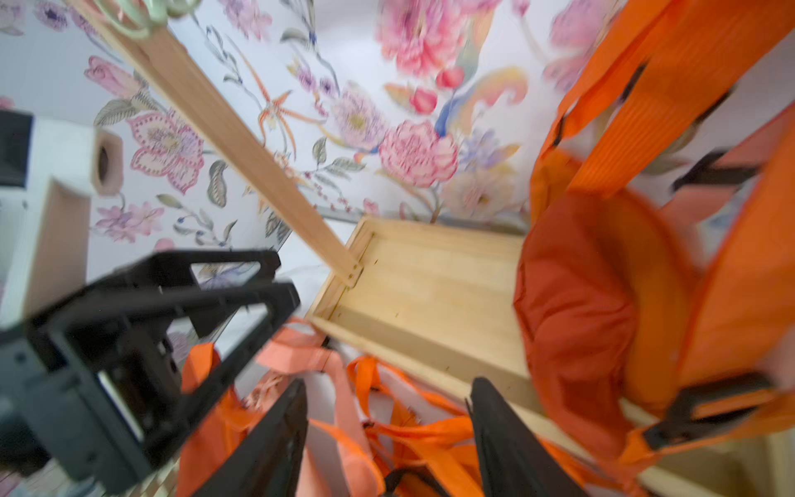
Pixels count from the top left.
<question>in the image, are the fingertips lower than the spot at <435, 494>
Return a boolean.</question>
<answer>false</answer>
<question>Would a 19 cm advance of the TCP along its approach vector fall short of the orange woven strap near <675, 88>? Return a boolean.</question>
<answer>false</answer>
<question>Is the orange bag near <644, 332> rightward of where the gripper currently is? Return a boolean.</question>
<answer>true</answer>
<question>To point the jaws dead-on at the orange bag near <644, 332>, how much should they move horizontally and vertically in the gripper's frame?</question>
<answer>0.247 m right; 0.108 m down</answer>
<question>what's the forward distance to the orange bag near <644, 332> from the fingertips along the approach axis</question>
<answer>approx. 0.142 m</answer>
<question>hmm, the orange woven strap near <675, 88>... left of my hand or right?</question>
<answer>right</answer>
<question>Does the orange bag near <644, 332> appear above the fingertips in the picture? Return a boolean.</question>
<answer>true</answer>
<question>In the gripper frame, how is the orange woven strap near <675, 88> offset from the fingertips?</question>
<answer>0.170 m right; 0.088 m up; 0.124 m forward</answer>
